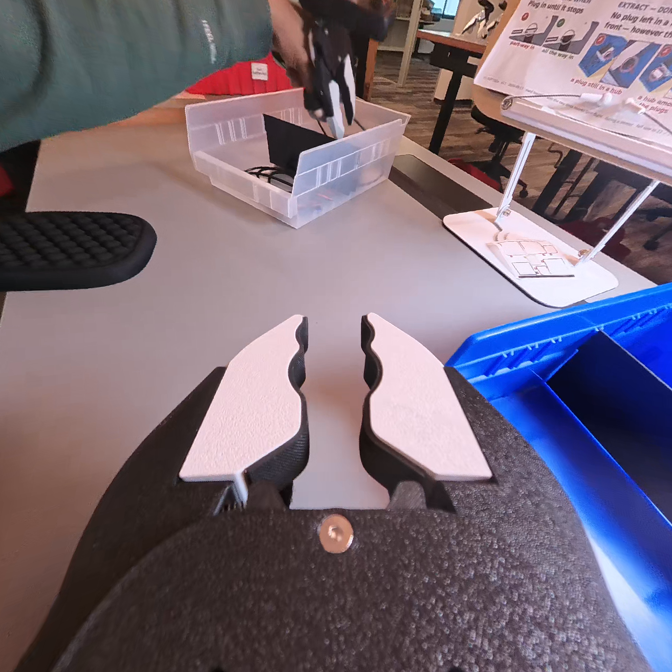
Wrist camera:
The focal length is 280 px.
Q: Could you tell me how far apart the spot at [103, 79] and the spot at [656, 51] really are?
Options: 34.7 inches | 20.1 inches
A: 20.1 inches
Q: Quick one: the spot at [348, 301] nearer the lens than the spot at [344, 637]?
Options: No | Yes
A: No
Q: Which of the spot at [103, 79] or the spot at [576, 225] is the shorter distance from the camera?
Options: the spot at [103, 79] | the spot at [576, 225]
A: the spot at [103, 79]
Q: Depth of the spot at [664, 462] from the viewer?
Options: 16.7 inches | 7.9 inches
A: 7.9 inches
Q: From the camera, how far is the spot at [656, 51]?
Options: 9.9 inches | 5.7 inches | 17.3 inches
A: 9.9 inches
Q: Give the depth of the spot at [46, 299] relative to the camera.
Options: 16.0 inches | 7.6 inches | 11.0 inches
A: 11.0 inches
